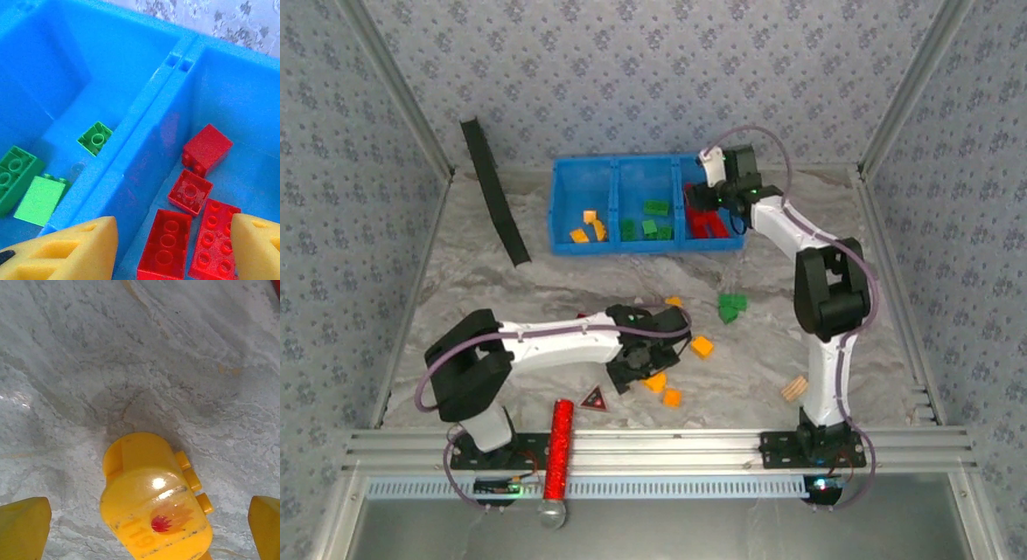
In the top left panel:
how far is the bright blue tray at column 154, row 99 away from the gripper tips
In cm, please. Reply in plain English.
8.4 centimeters in a straight line.
